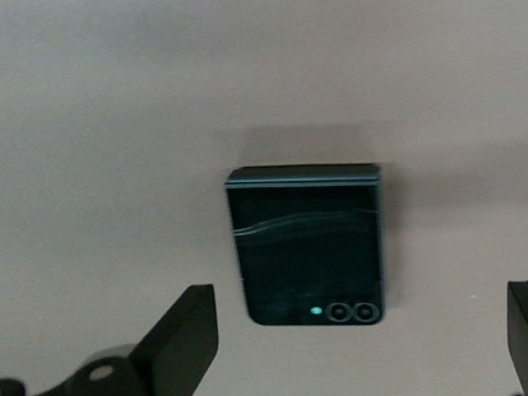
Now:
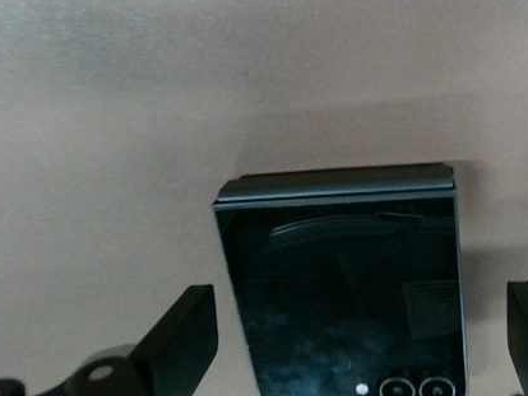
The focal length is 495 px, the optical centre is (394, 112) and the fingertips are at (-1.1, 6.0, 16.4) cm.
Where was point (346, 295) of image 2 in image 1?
[308, 246]
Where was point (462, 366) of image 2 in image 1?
[381, 295]
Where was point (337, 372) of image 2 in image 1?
[300, 298]
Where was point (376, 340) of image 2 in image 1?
[327, 277]
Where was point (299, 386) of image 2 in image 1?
[274, 307]
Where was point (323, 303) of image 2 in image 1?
[293, 251]
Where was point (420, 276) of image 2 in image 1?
[356, 234]
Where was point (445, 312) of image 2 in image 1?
[372, 259]
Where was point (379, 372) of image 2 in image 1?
[328, 298]
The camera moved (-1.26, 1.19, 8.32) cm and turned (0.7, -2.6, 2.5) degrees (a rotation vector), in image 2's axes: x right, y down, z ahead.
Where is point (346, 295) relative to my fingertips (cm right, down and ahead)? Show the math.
In image 1: (308, 246)
Lens distortion: small
Corrected for the turn = (308, 246) rotated by (-0.7, 2.6, -2.5) degrees = (337, 255)
Shift in y = 255 − 295 = -40 px
Pixels from centre = 255 − 112 = 143 px
Depth = (focal length × move down − pixels from centre × move ahead) / shift = (495 × 1.19 − 143 × 8.32) / (-40) = (589.05 − 1189.76) / (-40) = -600.71 / (-40) = 15.0 cm
Right of the camera = (x − centre x) × depth / focal length = (346 − 394) × 15.0 / 495 = -1.5 cm
Down from the camera = (y − centre y) × depth / focal length = (295 − 112) × 15.0 / 495 = 5.5 cm
From the fingertips = (right, down, depth) − fingertips = (-1.5, 5.5, 15.0) − (-1.1, 6.0, 16.4) = (-0.4, -0.5, -1.4) cm
Would the fingertips close on that exact spot? yes
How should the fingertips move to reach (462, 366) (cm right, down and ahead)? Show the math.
In image 1: (381, 295)
Lens distortion: small
Corrected for the turn = (381, 295) rotated by (-0.7, 2.6, -2.5) degrees = (412, 302)
Shift in y = 302 − 366 = -64 px
Pixels from centre = 302 − 112 = 190 px
Depth = (focal length × move down − pixels from centre × move ahead) / shift = (495 × 1.19 − 190 × 8.32) / (-64) = (589.05 − 1580.8) / (-64) = -991.75 / (-64) = 15.5 cm
Right of the camera = (x − centre x) × depth / focal length = (462 − 394) × 15.5 / 495 = 2.1 cm
Down from the camera = (y − centre y) × depth / focal length = (366 − 112) × 15.5 / 495 = 8.0 cm
From the fingertips = (right, down, depth) − fingertips = (2.1, 8.0, 15.5) − (-1.1, 6.0, 16.4) = (3.2, 2.0, -0.9) cm
Would the fingertips close on that exact spot? no
